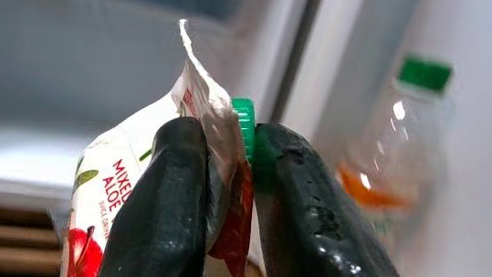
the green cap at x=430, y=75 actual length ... 3.0 cm
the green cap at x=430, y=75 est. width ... 1.7 cm
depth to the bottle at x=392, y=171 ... 23.6 cm
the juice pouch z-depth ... 13.7 cm
